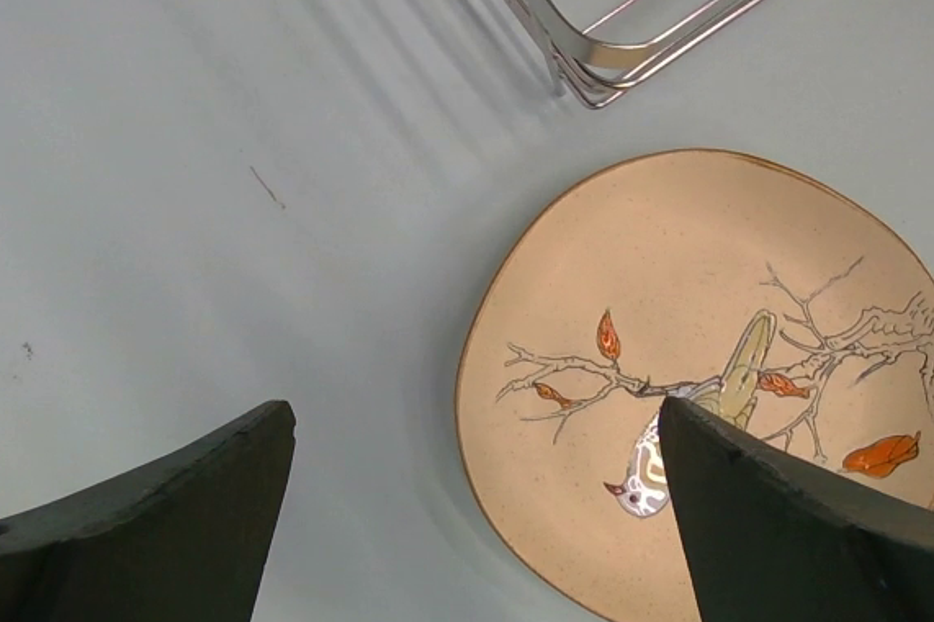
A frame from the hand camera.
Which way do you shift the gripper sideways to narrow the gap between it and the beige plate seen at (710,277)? right
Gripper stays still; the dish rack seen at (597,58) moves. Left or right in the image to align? left
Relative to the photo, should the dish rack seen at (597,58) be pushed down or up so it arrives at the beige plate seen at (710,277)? down
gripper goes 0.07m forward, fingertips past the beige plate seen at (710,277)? no
